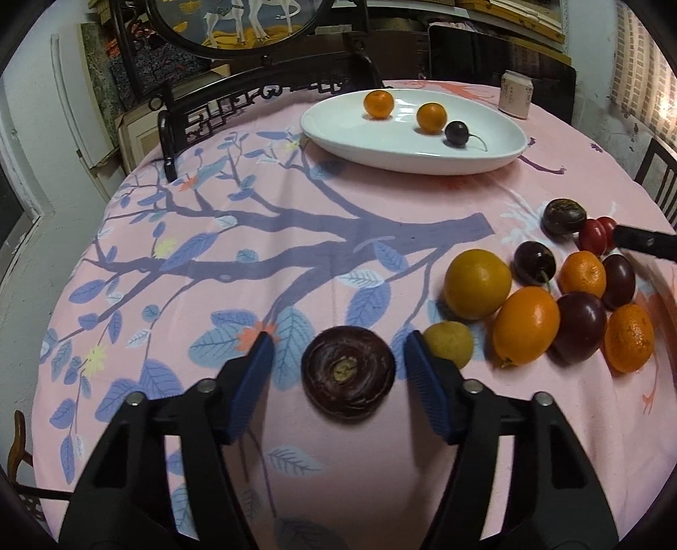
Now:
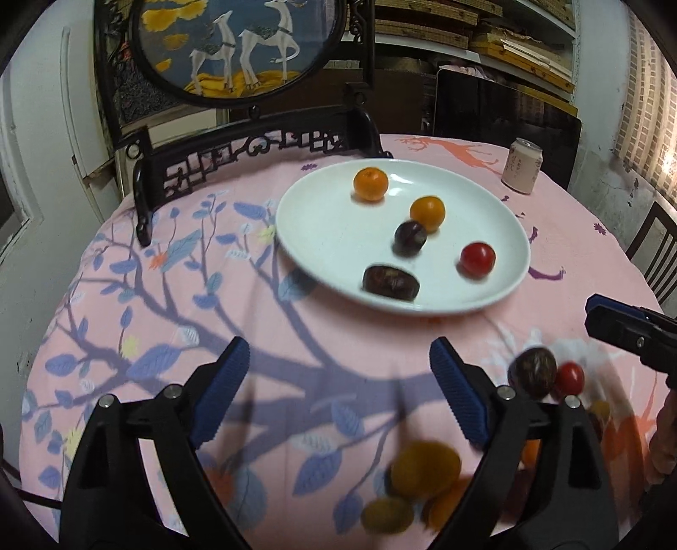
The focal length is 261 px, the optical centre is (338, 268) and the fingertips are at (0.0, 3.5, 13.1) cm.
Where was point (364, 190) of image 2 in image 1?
[374, 107]
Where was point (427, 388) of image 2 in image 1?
[460, 231]
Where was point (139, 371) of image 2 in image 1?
[174, 262]
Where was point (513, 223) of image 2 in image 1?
[508, 123]
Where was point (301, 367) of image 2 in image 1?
[340, 220]
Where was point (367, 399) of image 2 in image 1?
[405, 239]
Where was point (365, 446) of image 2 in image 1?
[412, 279]
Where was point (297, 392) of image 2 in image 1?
[338, 239]
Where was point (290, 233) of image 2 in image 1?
[314, 133]
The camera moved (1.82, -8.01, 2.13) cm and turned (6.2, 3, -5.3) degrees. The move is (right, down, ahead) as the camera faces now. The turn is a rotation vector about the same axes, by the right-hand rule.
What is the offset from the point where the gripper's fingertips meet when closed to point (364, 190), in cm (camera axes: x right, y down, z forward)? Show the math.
Match in image 1: (374, 107)
Lens distortion: too large to triangulate
Depth by eye ≈ 28.5 cm
Right of the camera ≈ 3.0 cm
Down from the camera ≈ -8.9 cm
From the fingertips = (right, down, depth) − fingertips = (3.0, -8.9, 28.5) − (0.0, 3.5, 13.1) = (3.0, -12.4, 15.4) cm
If I closed now, would that point be between the fingertips? no
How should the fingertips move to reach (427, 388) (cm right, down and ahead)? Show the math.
Match in image 1: (460, 231)
Lens distortion: too large to triangulate
Depth by eye ≈ 15.2 cm
Right of the camera ≈ 5.9 cm
Down from the camera ≈ 7.9 cm
From the fingertips = (right, down, depth) − fingertips = (5.9, 7.9, 15.2) − (0.0, 3.5, 13.1) = (5.9, 4.4, 2.1) cm
If I closed now, would that point be between the fingertips? no
